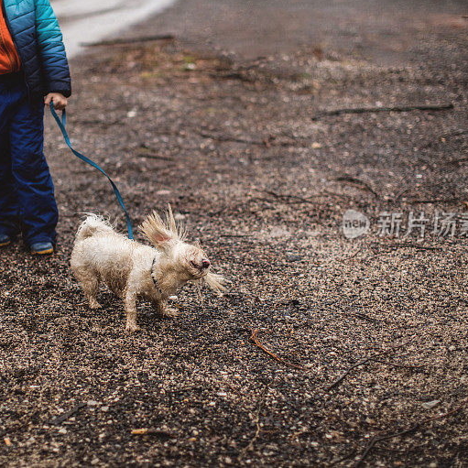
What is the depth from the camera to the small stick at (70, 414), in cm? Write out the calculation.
Edges: (52, 424), (86, 402)
True size across the line of sight ≈ 19.2 cm
Size in pixels = sqrt((86 - 52)^2 + (424 - 402)^2) = 40 px
Focal length ≈ 530 px
Depth = focal length * true size / size in pixels = 530 * 19.2 / 40 = 254.4 cm
